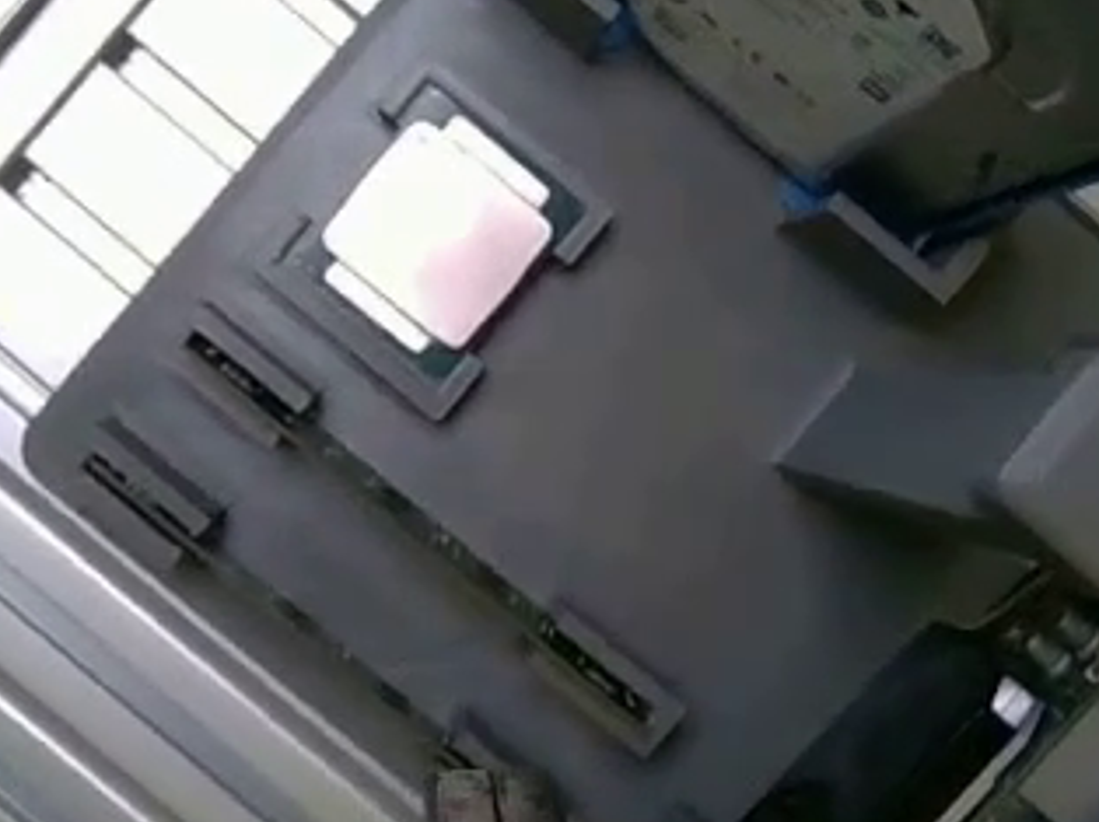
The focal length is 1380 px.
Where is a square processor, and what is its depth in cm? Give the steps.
Location: (439, 229)
Opposite edges: (385, 301), (505, 151)
Apparent span = √((505 − 385)² + (301 − 151)²) = 192 px
Actual span ≈ 4.5 cm
Depth = focal length × actual span / apparent span = 1380 × 4.5 / 192 = 32.3 cm
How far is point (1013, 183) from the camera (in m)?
0.251
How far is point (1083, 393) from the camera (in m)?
0.193
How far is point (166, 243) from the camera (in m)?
0.340
